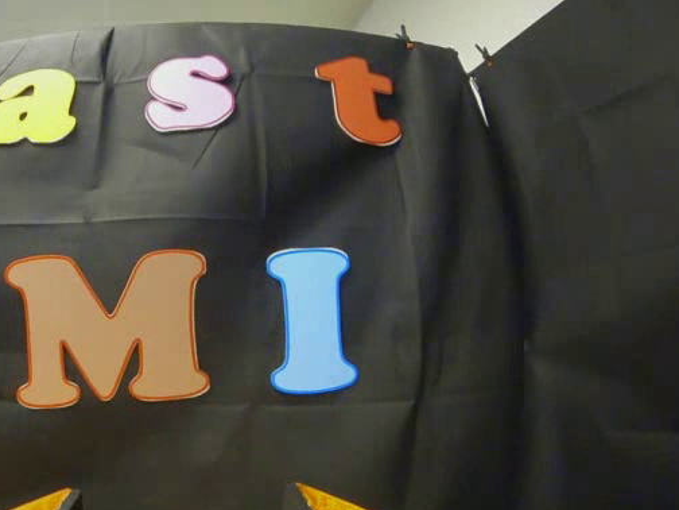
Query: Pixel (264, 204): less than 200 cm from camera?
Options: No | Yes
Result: Yes
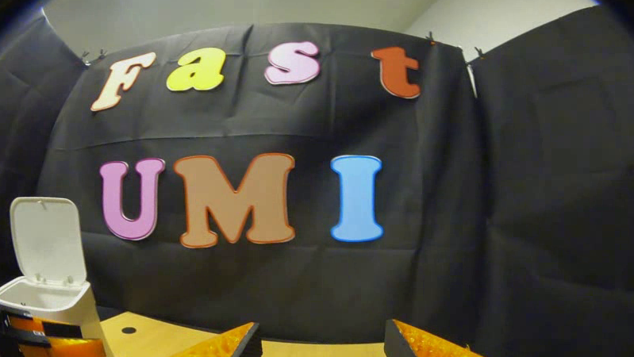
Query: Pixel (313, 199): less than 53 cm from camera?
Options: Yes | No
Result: No
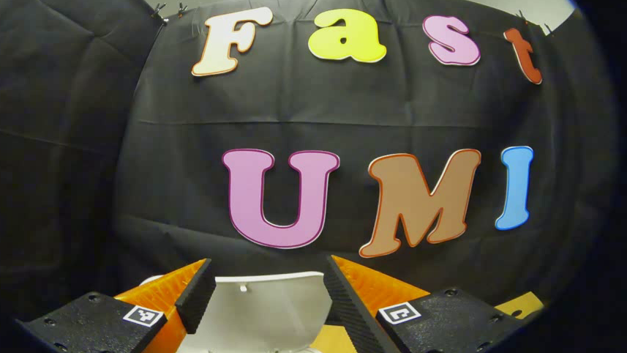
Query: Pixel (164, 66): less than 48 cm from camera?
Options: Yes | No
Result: No
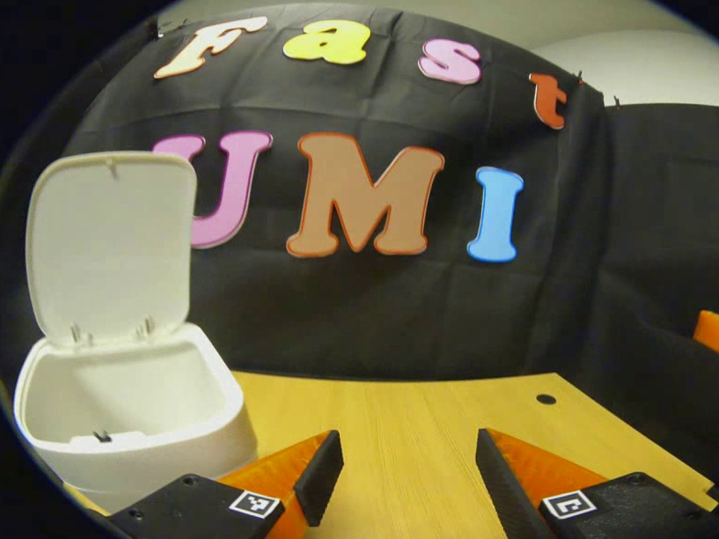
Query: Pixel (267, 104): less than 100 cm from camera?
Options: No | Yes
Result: Yes
